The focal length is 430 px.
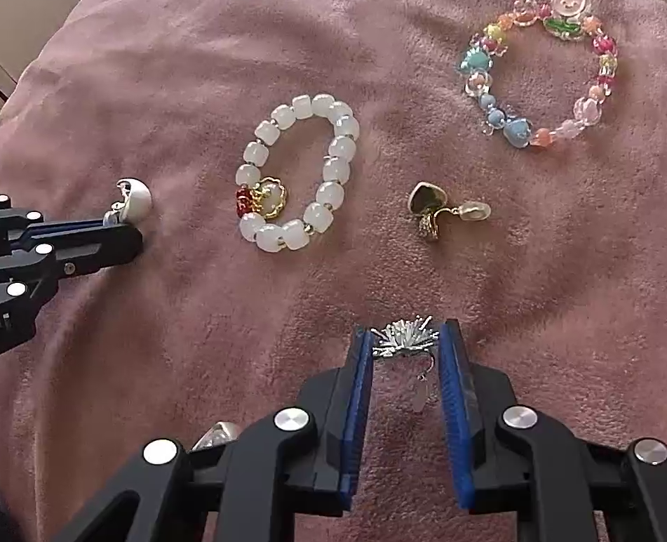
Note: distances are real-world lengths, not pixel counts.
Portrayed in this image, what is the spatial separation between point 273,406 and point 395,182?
91mm

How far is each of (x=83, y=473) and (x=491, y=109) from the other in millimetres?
235

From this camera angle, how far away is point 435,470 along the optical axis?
121 mm

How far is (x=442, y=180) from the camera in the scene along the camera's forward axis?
0.488ft

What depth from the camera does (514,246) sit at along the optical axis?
0.13 meters

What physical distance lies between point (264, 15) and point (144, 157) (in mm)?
100

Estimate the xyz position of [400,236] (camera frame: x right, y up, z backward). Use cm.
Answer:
(2.3, 1.2, -14.7)

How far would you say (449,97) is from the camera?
0.16m

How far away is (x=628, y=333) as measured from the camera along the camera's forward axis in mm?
109

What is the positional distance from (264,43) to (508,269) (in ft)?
0.54

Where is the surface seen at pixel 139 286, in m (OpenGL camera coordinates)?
(-0.085, -0.008, -0.176)

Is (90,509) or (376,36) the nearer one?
(90,509)

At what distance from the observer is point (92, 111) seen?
22.6cm

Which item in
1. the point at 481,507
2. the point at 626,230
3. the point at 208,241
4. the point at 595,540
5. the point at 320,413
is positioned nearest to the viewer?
the point at 595,540

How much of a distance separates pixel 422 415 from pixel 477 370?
0.117ft

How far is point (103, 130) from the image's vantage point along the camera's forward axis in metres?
0.22

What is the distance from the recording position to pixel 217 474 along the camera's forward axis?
0.251 ft

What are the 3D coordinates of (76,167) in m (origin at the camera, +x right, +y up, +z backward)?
(-0.153, 0.054, -0.215)

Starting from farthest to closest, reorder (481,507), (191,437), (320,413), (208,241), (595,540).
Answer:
(208,241), (191,437), (320,413), (481,507), (595,540)

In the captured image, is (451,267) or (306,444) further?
(451,267)

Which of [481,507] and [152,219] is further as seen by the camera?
[152,219]

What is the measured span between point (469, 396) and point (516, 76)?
13.3cm

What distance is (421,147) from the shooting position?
0.15 m
